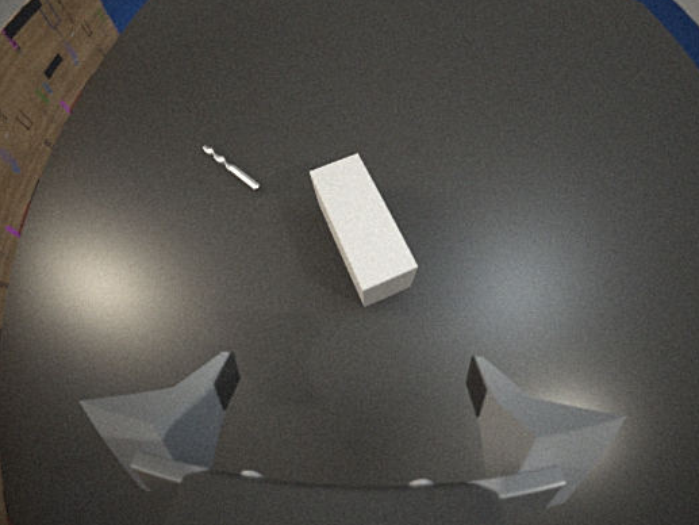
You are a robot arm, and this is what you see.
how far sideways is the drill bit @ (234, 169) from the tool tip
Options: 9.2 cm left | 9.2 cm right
9.2 cm left
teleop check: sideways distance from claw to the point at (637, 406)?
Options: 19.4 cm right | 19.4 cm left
19.4 cm right
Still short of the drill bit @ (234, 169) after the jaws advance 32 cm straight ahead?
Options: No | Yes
No
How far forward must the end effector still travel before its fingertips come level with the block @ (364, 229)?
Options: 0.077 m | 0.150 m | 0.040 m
0.077 m
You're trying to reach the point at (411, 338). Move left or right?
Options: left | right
right
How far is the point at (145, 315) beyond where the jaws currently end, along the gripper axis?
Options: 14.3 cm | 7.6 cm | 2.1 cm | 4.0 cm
7.6 cm
